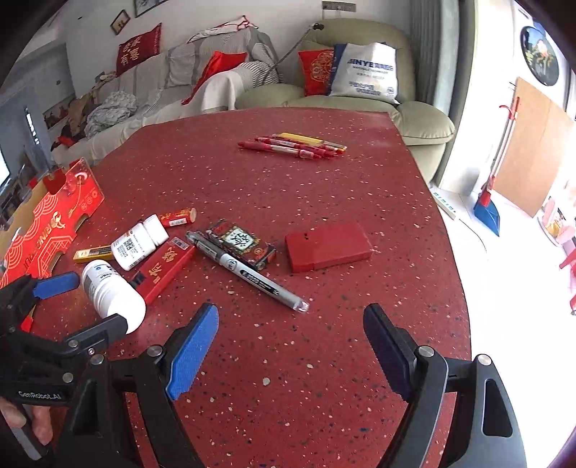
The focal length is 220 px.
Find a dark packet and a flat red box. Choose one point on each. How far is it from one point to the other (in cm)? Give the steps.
Dark packet: at (241, 245), depth ≈ 18.2 cm
Flat red box: at (328, 247), depth ≈ 17.6 cm
Difference in the image plane ≈ 7.1 cm
Depth difference = 18.2 - 17.6 = 0.6 cm
Straight-line distance = sqrt(difference in the image plane^2 + depth difference^2) = sqrt(7.1^2 + 0.6^2) = 7.1 cm
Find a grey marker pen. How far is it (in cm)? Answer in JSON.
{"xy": [248, 272], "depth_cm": 16.4}
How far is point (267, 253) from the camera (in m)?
0.17
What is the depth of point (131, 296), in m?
0.13
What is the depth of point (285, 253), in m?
0.19
